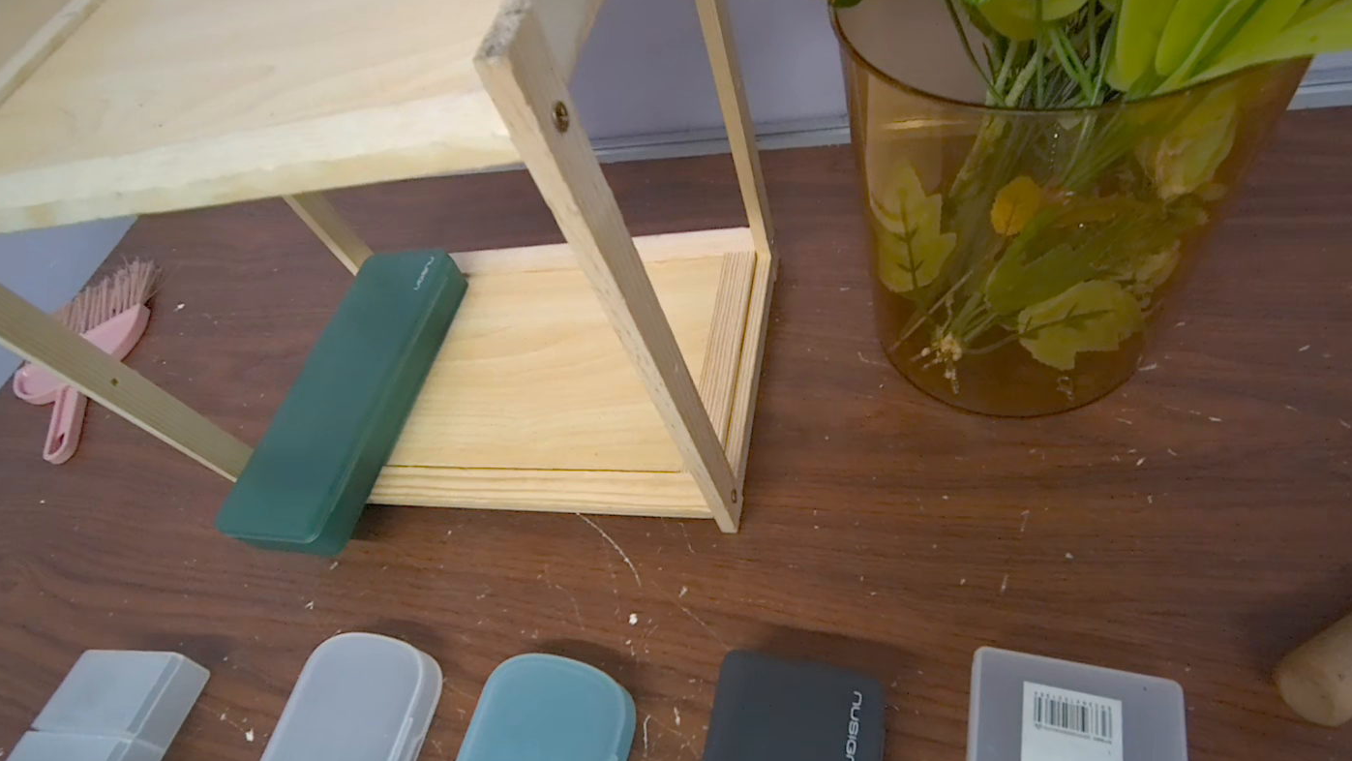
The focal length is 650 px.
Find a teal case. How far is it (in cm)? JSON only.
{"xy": [305, 484], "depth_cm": 37.8}
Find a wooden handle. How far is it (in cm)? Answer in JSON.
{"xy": [1344, 669], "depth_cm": 21.8}
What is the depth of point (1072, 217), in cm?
22.5
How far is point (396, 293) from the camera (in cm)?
44.5
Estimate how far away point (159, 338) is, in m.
0.590
